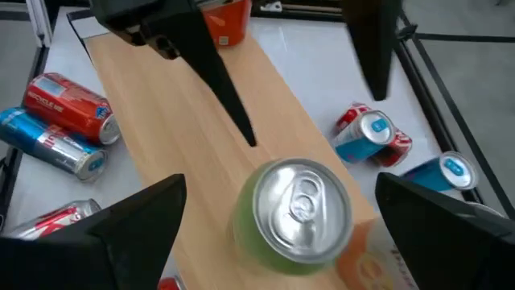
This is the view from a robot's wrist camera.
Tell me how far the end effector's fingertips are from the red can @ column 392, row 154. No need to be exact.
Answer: approximately 384 mm
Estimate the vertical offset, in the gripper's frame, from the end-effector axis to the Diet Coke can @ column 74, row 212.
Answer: down: 121 mm
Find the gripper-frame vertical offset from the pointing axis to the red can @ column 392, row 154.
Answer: down: 111 mm
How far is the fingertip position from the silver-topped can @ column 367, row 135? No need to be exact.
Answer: approximately 261 mm
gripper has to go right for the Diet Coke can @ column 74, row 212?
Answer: no
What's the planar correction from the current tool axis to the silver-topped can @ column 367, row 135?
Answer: right: 130 mm and down: 52 mm
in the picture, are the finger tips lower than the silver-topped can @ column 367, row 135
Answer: yes
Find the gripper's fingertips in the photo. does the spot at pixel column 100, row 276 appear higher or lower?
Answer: lower
